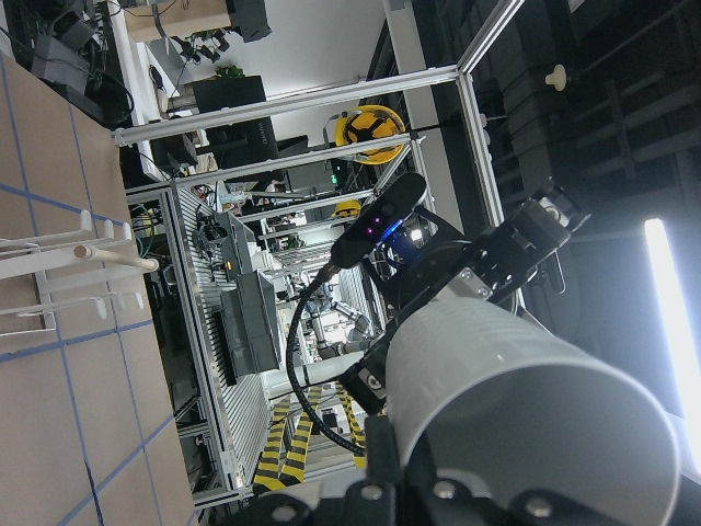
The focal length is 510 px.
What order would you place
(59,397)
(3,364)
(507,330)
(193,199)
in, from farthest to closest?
(193,199)
(59,397)
(3,364)
(507,330)

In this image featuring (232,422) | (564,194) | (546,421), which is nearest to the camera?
(546,421)

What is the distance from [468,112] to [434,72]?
0.134 m

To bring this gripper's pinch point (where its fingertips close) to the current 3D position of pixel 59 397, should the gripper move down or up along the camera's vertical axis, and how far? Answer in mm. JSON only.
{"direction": "down", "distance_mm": 140}

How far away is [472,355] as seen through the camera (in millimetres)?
138

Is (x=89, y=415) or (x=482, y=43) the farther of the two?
(x=482, y=43)

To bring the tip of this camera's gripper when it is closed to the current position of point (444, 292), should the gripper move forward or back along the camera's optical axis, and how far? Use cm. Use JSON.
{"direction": "forward", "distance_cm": 14.4}

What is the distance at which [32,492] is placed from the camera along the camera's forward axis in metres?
0.639

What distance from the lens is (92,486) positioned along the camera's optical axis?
0.794 meters

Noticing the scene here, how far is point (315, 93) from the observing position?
1285 mm

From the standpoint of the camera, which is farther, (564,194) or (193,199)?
(193,199)

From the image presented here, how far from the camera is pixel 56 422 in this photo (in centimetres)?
73.2

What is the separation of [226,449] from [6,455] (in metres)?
1.275

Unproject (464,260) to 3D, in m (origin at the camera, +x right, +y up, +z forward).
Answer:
(0.065, 0.003, 0.297)

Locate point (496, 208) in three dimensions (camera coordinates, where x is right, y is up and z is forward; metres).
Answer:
(0.360, 0.141, 1.277)

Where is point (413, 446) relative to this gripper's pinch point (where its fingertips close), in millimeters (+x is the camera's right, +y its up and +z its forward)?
(3, 10, -28)

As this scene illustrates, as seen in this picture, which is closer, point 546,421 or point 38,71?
point 546,421

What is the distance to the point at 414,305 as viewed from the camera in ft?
1.055

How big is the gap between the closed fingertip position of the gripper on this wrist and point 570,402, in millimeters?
64

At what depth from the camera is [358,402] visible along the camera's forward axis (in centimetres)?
27.7

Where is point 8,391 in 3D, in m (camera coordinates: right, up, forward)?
(-0.434, -0.159, 0.636)

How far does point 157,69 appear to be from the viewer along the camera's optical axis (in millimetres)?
2286

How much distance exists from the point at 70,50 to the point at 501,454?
3.961ft

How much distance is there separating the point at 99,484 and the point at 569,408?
2.814 ft

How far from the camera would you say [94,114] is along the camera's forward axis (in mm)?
1163

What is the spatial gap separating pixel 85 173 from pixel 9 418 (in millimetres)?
578

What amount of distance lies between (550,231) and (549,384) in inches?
3.59
